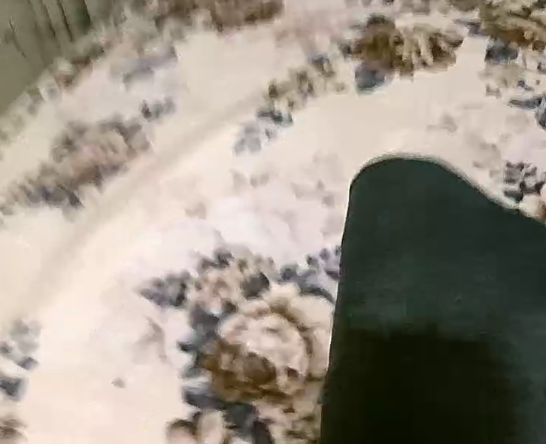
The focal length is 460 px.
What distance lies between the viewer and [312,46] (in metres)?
0.63

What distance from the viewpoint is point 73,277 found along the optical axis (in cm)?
41.2

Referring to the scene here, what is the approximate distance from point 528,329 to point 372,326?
0.250 feet

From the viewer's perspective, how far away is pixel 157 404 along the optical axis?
0.32 meters

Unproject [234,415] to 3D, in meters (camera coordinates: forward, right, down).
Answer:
(0.304, -0.031, 0.133)

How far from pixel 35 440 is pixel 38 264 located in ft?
0.60

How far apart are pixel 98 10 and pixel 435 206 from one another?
1602 millimetres

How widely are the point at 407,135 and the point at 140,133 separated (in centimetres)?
31.1

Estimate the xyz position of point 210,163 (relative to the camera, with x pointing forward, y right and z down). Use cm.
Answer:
(48.2, -6.7, -6.3)

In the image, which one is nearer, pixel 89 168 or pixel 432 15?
pixel 89 168

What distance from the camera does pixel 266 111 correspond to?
530 millimetres

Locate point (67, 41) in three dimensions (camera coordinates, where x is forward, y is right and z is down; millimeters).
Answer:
(1561, -816, -733)

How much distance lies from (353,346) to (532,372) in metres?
0.08

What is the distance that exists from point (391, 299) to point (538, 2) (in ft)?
2.68

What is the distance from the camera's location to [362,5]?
0.71 m

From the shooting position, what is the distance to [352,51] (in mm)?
605

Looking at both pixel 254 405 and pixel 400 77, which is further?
pixel 400 77

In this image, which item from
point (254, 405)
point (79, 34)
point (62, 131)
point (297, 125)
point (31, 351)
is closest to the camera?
point (254, 405)

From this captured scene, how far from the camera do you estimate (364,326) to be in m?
0.20

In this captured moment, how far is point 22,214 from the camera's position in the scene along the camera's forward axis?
0.49 m

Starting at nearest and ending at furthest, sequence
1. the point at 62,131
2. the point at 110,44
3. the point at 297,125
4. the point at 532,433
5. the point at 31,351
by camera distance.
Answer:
the point at 532,433, the point at 31,351, the point at 297,125, the point at 62,131, the point at 110,44

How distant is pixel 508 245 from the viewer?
0.716ft

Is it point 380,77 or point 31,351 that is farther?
point 380,77
